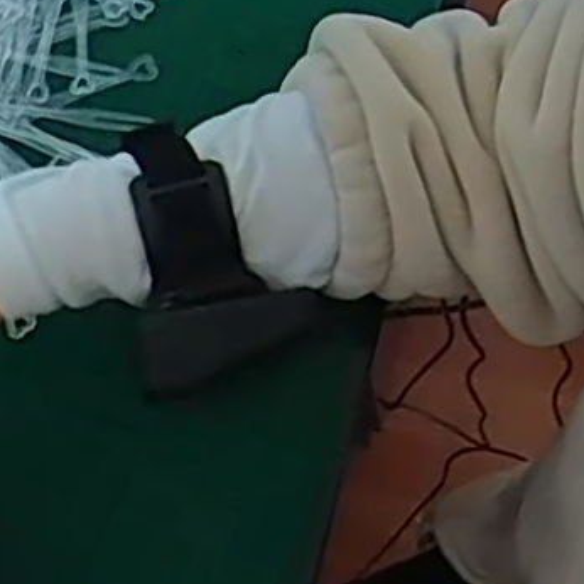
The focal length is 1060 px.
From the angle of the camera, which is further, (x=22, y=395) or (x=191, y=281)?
(x=22, y=395)

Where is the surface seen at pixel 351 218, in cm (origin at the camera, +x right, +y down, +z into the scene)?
(2.3, -2.8, 39.6)

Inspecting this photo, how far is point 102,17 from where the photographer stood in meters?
0.522

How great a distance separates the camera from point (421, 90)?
0.394m

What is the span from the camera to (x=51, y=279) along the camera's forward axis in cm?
39.8

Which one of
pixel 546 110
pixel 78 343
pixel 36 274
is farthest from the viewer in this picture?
pixel 78 343

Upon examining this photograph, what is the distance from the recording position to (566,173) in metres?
0.359

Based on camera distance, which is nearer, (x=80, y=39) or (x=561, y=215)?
(x=561, y=215)

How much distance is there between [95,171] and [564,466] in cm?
22.7

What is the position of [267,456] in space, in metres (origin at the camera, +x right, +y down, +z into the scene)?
(-0.011, 0.079, 0.526)

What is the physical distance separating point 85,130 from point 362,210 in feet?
0.545

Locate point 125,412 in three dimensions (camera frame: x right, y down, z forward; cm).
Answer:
(-7.9, 5.7, 52.0)

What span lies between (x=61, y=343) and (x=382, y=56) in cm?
21.2

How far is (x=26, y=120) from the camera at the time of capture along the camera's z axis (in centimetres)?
50.1

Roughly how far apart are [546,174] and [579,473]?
0.134 metres

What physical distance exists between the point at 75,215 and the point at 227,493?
0.633 feet

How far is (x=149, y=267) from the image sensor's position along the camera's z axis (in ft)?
1.333

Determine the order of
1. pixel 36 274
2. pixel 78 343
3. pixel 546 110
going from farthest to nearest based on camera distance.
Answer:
pixel 78 343, pixel 36 274, pixel 546 110

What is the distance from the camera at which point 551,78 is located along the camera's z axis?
35.8 centimetres

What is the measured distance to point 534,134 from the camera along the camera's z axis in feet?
1.193

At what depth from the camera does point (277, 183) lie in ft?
1.314

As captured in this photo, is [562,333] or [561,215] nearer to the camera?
[561,215]
